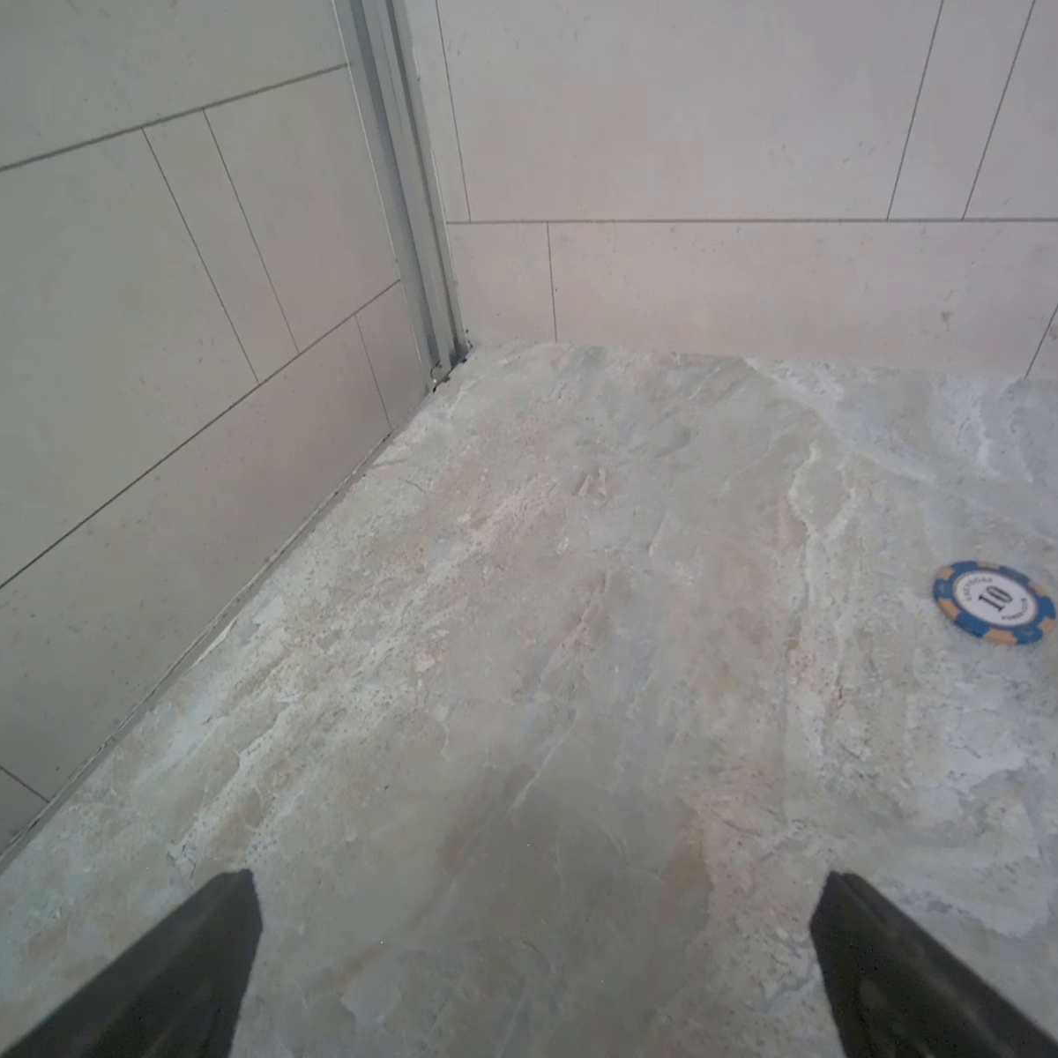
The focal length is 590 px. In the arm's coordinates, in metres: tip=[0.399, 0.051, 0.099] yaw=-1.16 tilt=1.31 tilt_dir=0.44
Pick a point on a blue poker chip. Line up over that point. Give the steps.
Blue poker chip: at (992, 601)
Where the gripper would land: (570, 1054)
Error right in the picture ≈ 0.178 m
Error up in the picture ≈ 0.129 m
Picture right, in the arm's axes = (cos(yaw), sin(yaw)) = (cos(-1.16), sin(-1.16)) = (0.399, -0.917)
Picture up, in the arm's axes = (-sin(yaw), cos(yaw)) = (0.917, 0.399)
Move = error right × picture right + error up × picture up = 0.178 × (0.399, -0.917) + 0.129 × (0.917, 0.399) = (0.189, -0.112) m
Goal = tip + move = (0.399, 0.051) + (0.189, -0.112) = (0.588, -0.061) m
Length of the move = √(0.189² + (-0.112)²) = 0.220 m
Lined up before the move (within 0.02 m)? 0.220 ≥ 0.02, so no
